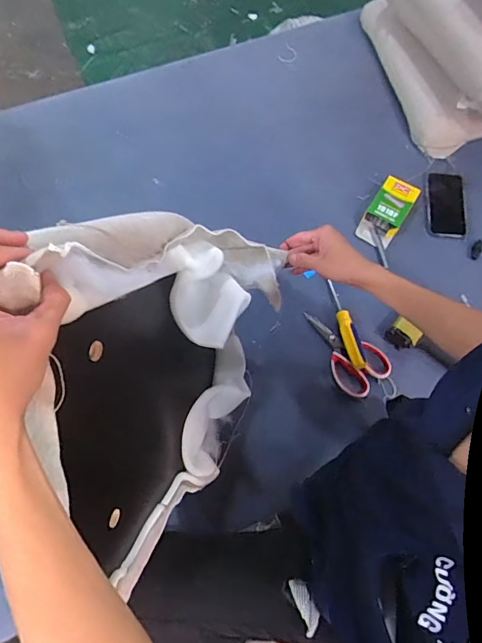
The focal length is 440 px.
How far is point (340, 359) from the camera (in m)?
0.81
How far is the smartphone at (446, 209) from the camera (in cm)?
90.2
